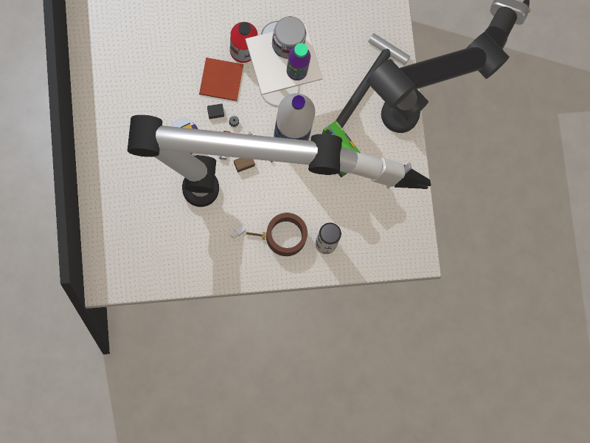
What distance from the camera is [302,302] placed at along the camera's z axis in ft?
14.38

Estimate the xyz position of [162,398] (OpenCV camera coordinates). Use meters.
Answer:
(-0.397, 0.530, 4.296)

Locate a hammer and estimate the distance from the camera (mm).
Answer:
[363,86], 3595 mm

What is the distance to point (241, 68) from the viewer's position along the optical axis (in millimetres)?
3604

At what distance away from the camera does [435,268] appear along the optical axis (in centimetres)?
353.4

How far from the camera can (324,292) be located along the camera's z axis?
14.410ft

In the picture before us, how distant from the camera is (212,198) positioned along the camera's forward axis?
3.50 metres

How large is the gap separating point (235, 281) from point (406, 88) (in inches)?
28.40

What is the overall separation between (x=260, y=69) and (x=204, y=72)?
267mm

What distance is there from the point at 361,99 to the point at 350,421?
3.804 ft

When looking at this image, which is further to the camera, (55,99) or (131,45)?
(131,45)

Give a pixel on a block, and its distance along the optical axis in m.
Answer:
(243, 164), 3.533 m

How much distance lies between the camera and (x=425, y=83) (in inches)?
123.23

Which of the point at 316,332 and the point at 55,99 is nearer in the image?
the point at 55,99

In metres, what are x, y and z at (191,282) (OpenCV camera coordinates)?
(-0.253, 0.148, 3.491)

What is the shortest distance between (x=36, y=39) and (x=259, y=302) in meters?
1.09

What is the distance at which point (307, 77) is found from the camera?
132.91 inches

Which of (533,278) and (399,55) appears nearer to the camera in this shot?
(399,55)

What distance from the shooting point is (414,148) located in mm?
3595
